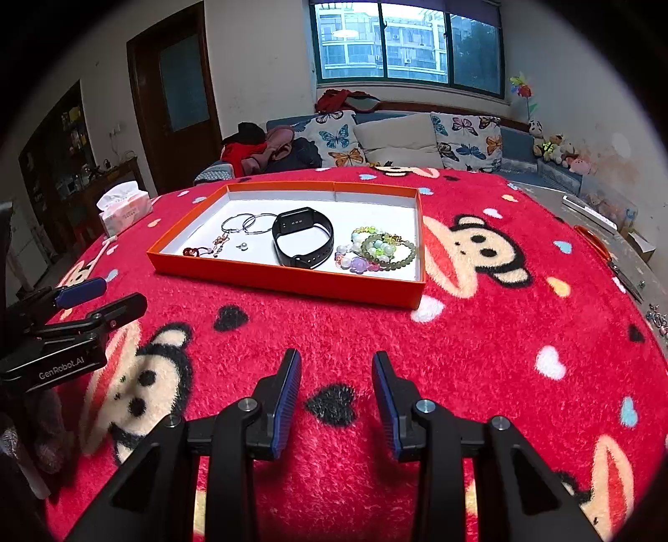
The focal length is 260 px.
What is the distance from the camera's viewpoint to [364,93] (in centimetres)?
157.0

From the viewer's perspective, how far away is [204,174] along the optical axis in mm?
1204

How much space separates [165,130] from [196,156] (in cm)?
48.7

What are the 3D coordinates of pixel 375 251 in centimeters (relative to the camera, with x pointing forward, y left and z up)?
(24.9, -4.0, 3.6)

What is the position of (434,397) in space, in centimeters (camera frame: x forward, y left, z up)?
(14.3, -6.3, -6.9)

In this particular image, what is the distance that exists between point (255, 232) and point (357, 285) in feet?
0.56

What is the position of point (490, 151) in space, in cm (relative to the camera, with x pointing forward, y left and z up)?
(148.1, -117.8, 103.7)

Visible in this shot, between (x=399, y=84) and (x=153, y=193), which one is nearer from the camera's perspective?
(x=399, y=84)

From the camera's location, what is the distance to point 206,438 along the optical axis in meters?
0.06

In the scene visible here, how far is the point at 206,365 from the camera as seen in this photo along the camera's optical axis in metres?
0.17

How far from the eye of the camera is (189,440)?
0.06 metres

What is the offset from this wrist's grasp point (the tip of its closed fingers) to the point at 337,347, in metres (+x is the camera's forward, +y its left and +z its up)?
(0.053, -0.001, -0.006)

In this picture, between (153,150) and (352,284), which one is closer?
(352,284)

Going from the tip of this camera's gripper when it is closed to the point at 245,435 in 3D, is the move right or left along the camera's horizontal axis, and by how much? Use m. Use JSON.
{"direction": "left", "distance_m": 0.027}

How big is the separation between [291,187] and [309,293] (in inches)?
8.36

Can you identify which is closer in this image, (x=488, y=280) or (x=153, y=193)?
(x=488, y=280)

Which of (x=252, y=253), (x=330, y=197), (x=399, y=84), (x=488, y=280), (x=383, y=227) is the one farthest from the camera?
(x=399, y=84)

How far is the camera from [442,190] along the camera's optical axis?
0.38 metres

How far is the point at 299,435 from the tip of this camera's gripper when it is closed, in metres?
0.05

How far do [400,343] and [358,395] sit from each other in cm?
5.1

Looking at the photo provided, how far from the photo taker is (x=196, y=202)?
0.44m

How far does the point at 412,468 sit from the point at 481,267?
0.667 feet

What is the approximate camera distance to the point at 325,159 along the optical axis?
1521 mm

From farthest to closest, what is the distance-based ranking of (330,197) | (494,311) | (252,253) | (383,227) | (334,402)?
(330,197), (383,227), (252,253), (494,311), (334,402)

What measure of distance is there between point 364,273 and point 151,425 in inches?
8.79

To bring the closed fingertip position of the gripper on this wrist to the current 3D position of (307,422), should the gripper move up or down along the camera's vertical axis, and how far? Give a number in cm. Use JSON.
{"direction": "down", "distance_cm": 4.4}

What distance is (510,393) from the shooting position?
5.20 inches
